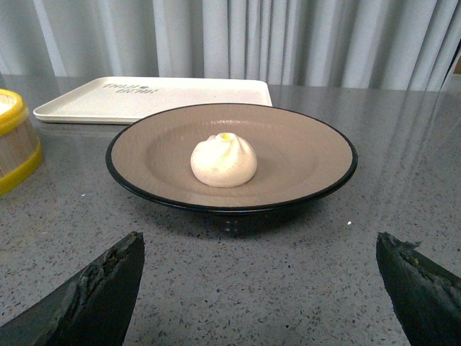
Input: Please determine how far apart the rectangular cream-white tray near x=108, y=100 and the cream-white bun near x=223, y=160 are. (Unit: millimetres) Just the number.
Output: 409
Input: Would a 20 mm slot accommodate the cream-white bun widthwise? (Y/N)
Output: N
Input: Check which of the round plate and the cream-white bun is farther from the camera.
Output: round plate
